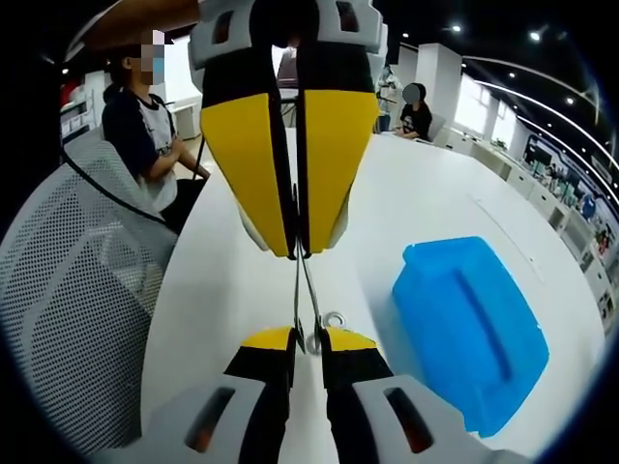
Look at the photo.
| the spot at (309,341) camera range (m) | 0.143 |
| measured distance the spot at (391,207) to the spot at (337,282) (m) | 0.174 |
| the spot at (349,248) compared to the spot at (374,294), nearer | spot at (374,294) |
| distant one of the spot at (161,318), the spot at (481,269) | spot at (481,269) |
| the spot at (374,294) → the spot at (309,341) length (m) | 0.076 |
| the spot at (337,282) z distance from camera (m) | 0.188 |
